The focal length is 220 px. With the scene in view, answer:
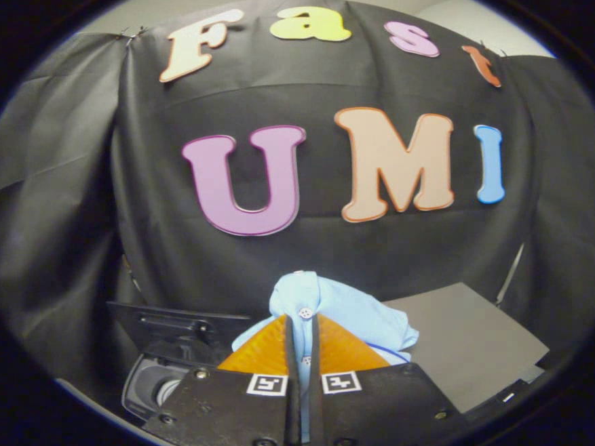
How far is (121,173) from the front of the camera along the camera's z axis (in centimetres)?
43.7

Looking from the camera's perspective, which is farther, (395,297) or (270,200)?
(395,297)

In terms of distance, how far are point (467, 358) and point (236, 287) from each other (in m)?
0.66

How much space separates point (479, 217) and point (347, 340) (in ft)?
2.30

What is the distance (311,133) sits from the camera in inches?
18.03

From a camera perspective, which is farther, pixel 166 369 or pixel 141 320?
pixel 166 369

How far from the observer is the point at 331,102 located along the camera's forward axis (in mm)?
435

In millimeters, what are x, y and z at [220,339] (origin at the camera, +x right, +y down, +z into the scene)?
(-149, 256, 352)

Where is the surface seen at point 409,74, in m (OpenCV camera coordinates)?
(0.295, -0.461, 0.408)

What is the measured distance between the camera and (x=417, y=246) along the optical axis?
1.816 feet

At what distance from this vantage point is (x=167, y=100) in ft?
1.42

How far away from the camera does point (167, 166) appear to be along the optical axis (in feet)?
1.65

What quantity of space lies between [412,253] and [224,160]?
0.57 m

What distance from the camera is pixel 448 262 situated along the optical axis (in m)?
0.57

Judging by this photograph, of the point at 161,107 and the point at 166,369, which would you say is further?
the point at 161,107

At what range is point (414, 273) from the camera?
1.905 ft

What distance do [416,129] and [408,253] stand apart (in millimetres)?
379
